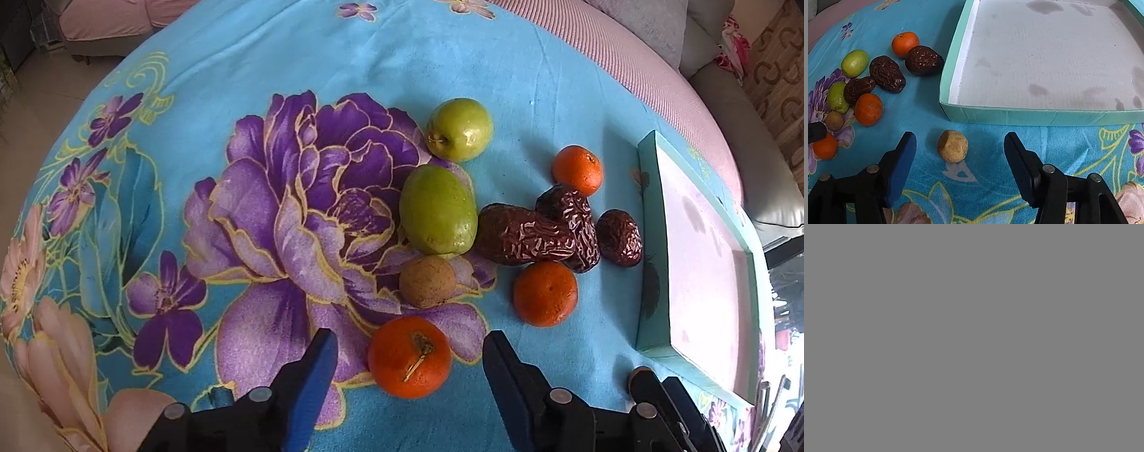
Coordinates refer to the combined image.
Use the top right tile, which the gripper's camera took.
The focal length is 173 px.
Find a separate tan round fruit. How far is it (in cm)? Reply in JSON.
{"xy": [952, 146], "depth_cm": 12.1}
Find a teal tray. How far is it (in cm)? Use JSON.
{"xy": [1058, 115], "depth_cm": 10.7}
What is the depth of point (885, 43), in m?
0.271
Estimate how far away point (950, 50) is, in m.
0.165
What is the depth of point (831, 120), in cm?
17.5
